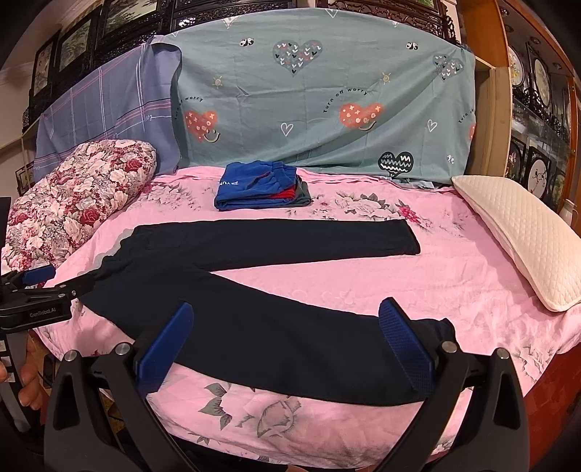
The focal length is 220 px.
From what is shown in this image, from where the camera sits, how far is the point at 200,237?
1.491 feet

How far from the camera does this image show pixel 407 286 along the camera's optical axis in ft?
1.139

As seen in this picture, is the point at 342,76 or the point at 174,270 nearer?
the point at 174,270

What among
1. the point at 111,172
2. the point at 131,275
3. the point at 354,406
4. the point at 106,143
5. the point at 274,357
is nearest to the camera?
the point at 354,406

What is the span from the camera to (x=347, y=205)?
0.602 m

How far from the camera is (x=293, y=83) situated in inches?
25.21

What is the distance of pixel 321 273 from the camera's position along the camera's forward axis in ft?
1.249

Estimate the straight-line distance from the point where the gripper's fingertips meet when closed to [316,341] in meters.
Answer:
0.151

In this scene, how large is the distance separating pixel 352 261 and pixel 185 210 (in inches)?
18.44

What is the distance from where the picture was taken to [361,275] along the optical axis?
0.374 meters

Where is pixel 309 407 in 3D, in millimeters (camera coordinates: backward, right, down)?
(-178, 22, 172)

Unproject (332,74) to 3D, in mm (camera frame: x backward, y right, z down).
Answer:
(-611, 157, -558)

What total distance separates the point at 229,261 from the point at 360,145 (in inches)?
24.48

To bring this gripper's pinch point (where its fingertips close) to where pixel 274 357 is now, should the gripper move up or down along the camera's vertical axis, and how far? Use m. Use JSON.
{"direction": "down", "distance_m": 0.101}

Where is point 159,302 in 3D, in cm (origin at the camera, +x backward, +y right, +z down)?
(-29.2, -19.6, 10.1)

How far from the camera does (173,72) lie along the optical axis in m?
0.592

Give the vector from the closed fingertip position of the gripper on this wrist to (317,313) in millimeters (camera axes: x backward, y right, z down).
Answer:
(-160, 40, 66)

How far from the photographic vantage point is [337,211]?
1.884ft

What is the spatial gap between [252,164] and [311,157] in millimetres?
247

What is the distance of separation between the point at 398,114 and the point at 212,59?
711mm

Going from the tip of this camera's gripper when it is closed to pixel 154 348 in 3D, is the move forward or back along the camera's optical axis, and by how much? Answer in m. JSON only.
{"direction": "back", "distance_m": 0.063}

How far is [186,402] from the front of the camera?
0.171 metres

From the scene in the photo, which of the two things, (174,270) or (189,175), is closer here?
(174,270)

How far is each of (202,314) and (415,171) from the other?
843 millimetres

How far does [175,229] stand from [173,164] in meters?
0.441

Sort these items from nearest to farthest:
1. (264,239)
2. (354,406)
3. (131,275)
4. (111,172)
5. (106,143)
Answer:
(354,406) < (131,275) < (264,239) < (111,172) < (106,143)

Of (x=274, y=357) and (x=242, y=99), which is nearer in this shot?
(x=274, y=357)
